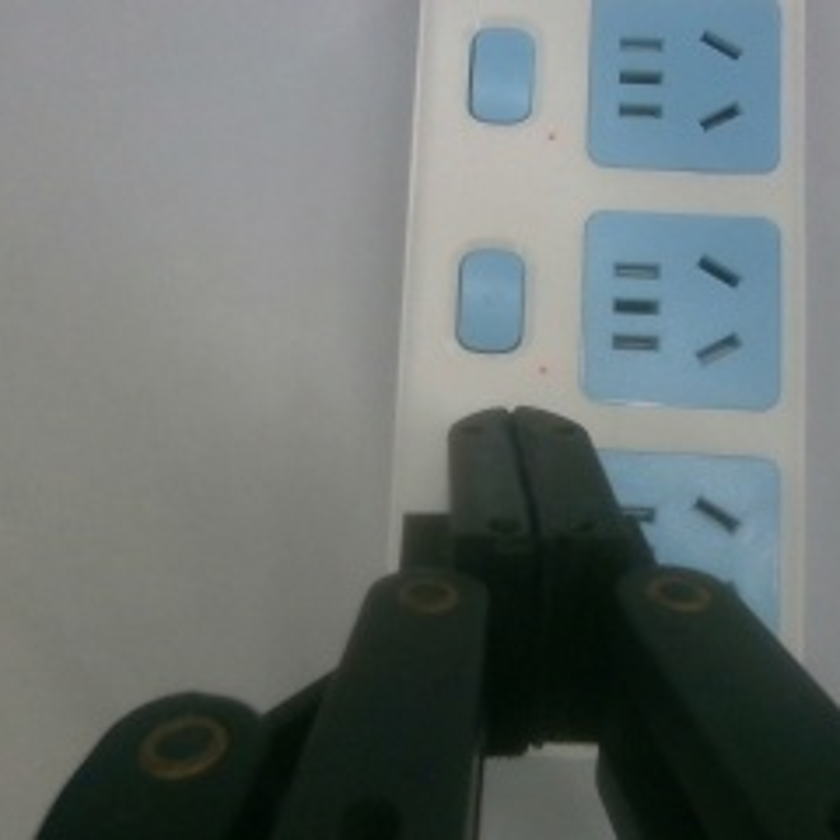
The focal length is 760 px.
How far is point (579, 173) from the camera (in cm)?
13.7
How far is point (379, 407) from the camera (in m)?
0.163
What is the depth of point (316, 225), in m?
0.167
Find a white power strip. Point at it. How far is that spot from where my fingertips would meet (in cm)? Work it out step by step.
Where the fingertips would meet: at (503, 464), depth ~ 11.2 cm
White power strip: at (607, 278), depth ~ 13.4 cm
Ahead = object depth - fingertip depth = 13.4 - 11.2 = 2.2 cm
Right of the fingertips ~ 2.0 cm
Down from the fingertips ~ -3.1 cm
Straight-line distance = sqrt(ahead**2 + right**2 + down**2) = sqrt(2.2**2 + 2.0**2 + (-3.1)**2) = 4.3 cm
